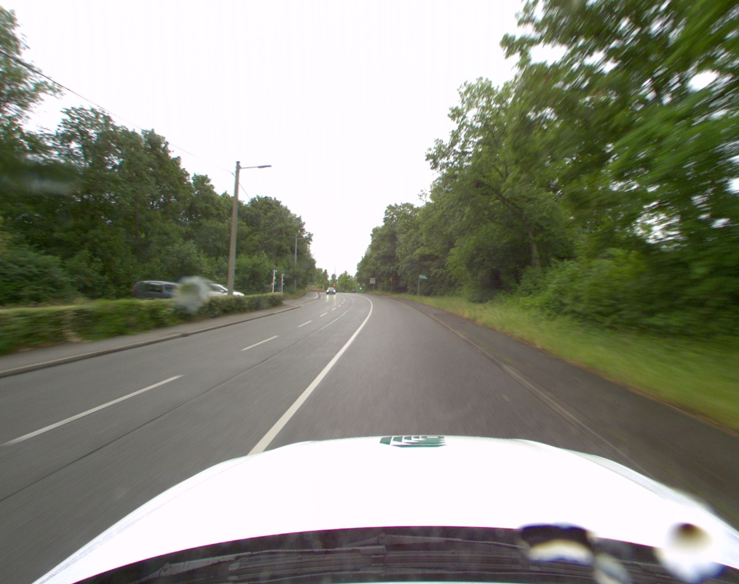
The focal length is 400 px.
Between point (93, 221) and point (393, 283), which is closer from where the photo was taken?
point (93, 221)

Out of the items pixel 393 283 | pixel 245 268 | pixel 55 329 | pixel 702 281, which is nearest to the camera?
pixel 702 281

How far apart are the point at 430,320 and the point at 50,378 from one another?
544 inches

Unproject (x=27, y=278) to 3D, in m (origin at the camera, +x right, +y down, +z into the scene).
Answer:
(-19.71, -0.77, 25.15)

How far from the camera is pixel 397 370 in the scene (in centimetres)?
729

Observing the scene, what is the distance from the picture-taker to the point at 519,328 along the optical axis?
11116mm

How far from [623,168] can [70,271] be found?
3276 centimetres

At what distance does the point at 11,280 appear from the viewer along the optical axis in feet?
79.0

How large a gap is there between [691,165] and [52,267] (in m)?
32.9

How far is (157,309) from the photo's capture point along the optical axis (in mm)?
15004

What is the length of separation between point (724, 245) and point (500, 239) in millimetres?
18783

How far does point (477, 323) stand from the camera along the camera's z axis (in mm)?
15256

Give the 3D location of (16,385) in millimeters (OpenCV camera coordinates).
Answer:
(-5692, 1504, 7090)

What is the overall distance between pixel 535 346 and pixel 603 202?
11.6 ft

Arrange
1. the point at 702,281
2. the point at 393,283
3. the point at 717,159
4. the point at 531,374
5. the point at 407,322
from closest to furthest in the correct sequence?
the point at 717,159
the point at 531,374
the point at 702,281
the point at 407,322
the point at 393,283

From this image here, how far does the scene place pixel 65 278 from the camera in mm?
28090

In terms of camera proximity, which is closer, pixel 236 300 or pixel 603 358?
pixel 603 358

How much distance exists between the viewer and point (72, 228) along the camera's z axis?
3119 cm

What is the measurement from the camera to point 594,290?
11247 mm

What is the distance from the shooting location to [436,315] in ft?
66.4

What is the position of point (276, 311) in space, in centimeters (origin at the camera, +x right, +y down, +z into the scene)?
(-576, 121, 2615)

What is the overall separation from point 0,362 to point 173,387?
465 cm

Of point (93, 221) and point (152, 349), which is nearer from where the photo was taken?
point (152, 349)
